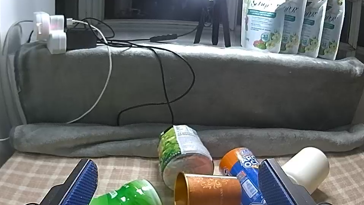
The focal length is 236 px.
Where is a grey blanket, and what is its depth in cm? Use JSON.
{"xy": [233, 92], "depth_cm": 46.5}
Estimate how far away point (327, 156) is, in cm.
45.7
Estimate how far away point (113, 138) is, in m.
0.44
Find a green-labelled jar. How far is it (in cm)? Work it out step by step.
Pixel: (182, 153)
Edges: (158, 163), (203, 144)
Apparent size = sqrt((203 - 158)^2 + (163 - 144)^2) = 49 px
Physical size: about 7.6 cm
Distance from the camera = focal length * physical size / apparent size = 236 * 7.6 / 49 = 36.6 cm
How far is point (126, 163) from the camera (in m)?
0.43
